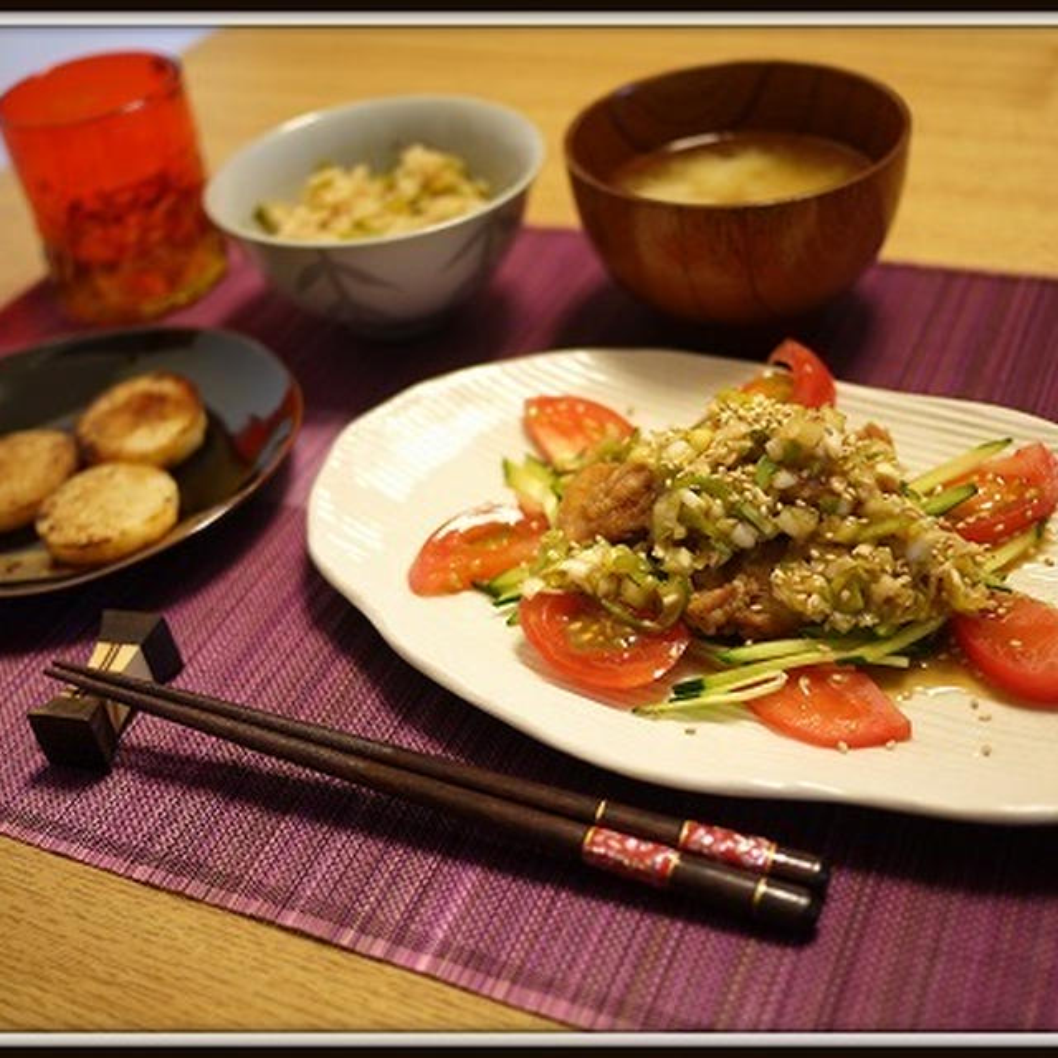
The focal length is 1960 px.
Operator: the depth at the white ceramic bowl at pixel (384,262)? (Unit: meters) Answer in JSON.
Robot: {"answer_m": 0.694}
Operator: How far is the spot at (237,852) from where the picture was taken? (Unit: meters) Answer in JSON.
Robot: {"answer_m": 0.533}
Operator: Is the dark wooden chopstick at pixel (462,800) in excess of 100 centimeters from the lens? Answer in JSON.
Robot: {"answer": false}
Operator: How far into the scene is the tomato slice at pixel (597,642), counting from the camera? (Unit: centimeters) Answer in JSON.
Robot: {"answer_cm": 54.5}
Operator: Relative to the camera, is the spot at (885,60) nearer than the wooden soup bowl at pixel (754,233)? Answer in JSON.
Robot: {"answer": false}
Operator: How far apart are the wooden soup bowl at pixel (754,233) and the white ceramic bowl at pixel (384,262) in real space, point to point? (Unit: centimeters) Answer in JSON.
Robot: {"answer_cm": 13.7}
